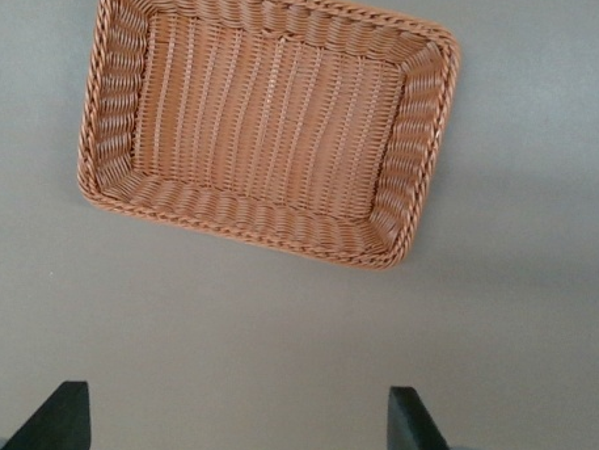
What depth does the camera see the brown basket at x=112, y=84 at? 0.496 m
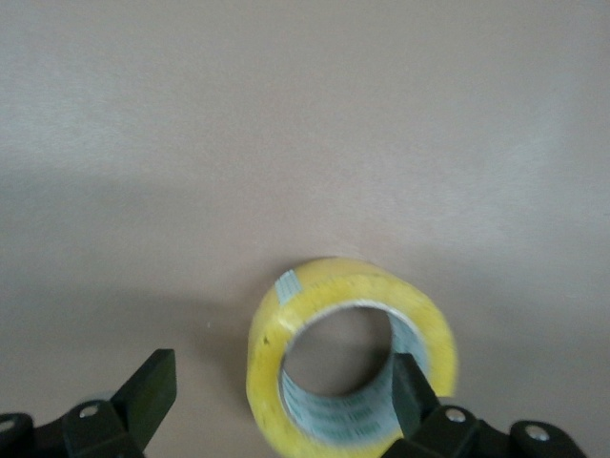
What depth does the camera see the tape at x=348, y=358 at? 0.233 m
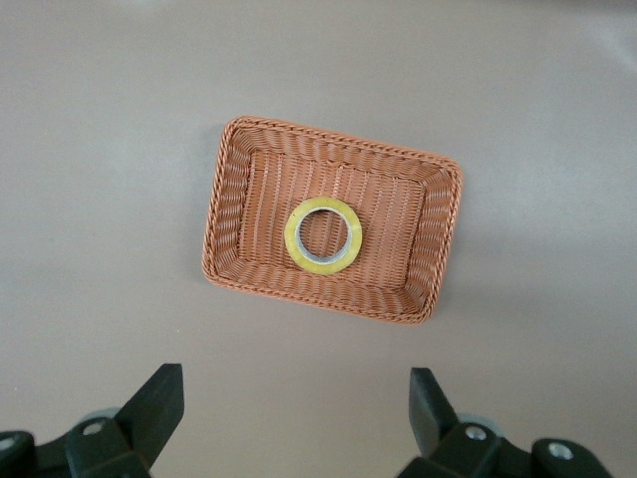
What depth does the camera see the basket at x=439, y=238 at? 0.555 m
